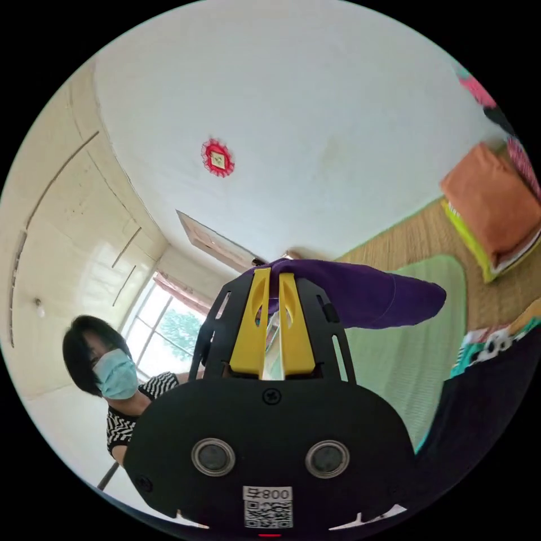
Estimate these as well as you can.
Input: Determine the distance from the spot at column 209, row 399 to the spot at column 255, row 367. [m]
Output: They're about 0.024 metres apart.
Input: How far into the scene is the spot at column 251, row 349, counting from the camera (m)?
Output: 0.066 metres.
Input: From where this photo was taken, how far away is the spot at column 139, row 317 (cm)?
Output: Close to 285.8 centimetres.
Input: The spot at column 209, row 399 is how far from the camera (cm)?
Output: Around 4.1 centimetres.
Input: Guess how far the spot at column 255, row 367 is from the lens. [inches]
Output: Maybe 2.4 inches.
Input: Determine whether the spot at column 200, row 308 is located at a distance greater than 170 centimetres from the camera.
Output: yes
